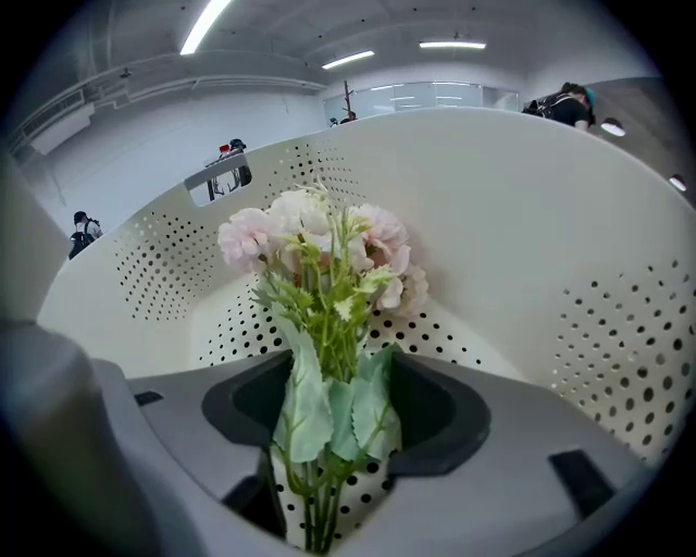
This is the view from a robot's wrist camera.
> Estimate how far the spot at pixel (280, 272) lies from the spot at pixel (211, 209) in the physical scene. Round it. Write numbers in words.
fourteen centimetres
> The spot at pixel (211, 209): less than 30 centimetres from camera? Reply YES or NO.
YES
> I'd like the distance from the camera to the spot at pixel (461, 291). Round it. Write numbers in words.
eleven centimetres
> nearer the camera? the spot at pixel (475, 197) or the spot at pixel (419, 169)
the spot at pixel (475, 197)
